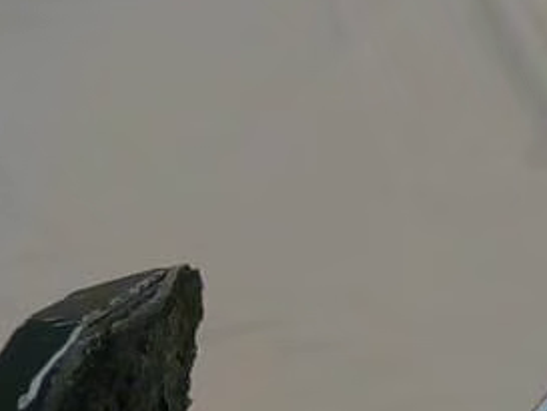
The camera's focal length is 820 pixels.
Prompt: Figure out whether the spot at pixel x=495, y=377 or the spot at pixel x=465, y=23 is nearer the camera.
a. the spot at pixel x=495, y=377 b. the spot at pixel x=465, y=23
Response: a. the spot at pixel x=495, y=377

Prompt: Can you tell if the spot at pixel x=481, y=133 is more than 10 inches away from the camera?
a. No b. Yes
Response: b. Yes

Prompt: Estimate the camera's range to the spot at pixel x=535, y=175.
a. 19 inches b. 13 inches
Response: a. 19 inches

